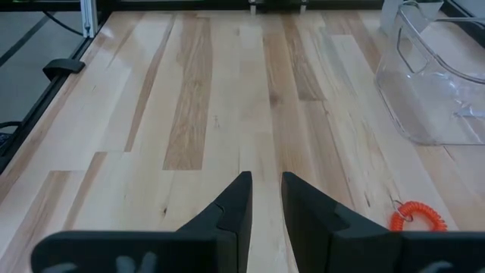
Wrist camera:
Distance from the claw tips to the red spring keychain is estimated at 8.7 inches.
